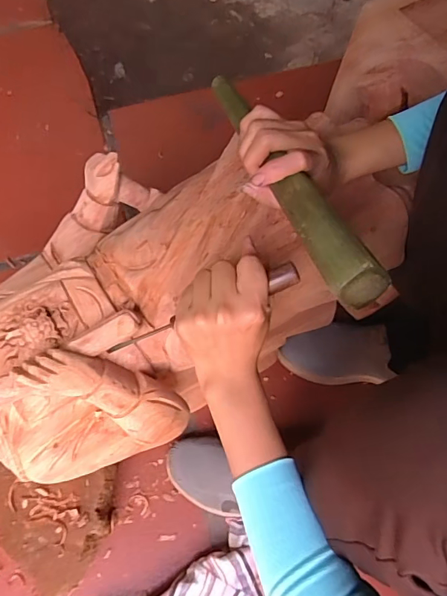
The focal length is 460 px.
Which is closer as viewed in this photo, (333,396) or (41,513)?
(41,513)

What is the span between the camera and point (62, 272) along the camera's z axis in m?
0.443

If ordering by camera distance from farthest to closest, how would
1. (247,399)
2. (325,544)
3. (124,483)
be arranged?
(124,483), (247,399), (325,544)

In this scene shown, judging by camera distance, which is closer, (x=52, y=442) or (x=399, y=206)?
(x=52, y=442)

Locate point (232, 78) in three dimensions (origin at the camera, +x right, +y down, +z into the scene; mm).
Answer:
(17, -421, 886)

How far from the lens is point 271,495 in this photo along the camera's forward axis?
1.078 ft

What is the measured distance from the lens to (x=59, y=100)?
85.3 centimetres

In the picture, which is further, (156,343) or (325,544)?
(156,343)

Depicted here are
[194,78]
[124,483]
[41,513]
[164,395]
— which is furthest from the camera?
[194,78]

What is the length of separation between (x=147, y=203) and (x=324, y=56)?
636 millimetres

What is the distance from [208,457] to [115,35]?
2.767 feet

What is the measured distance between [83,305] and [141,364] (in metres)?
0.075

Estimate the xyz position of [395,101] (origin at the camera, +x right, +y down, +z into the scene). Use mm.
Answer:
(218, -250, 585)

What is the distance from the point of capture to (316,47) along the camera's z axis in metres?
0.950

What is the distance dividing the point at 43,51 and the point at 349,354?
0.820 m

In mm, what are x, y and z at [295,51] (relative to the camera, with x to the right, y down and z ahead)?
(148, -507, 947)

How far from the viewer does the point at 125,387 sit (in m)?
0.391

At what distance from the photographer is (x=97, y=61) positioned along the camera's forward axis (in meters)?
0.925

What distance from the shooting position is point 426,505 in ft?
0.640

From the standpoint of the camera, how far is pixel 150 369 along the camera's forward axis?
0.430 m

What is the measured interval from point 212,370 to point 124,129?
615 mm

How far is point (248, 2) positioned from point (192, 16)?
124 millimetres

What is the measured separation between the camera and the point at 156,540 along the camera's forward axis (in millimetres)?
576
